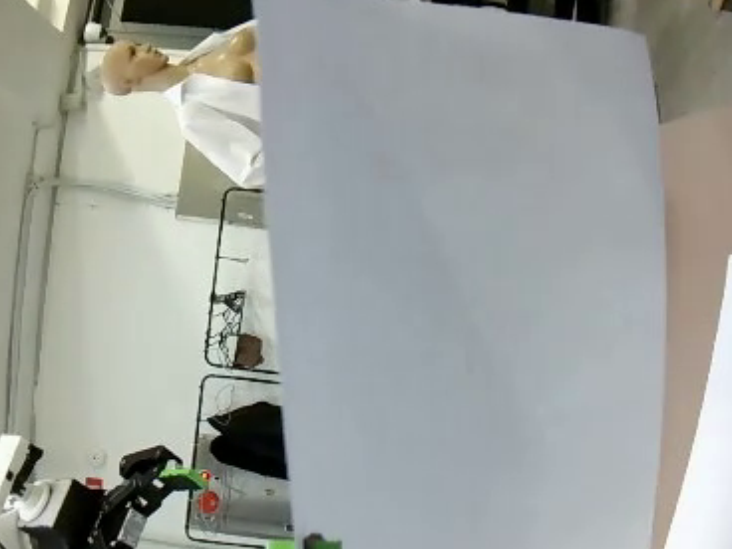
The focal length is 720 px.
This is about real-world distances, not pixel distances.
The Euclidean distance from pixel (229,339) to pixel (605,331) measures 4.26 meters.
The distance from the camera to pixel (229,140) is 1.99 meters.
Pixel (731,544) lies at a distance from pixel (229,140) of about 1.88 meters.
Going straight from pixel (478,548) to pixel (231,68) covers 2.02 meters.
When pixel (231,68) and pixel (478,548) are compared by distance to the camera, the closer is pixel (478,548).
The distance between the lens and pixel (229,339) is 4.32 meters.
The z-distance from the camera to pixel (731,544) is 0.26 meters.
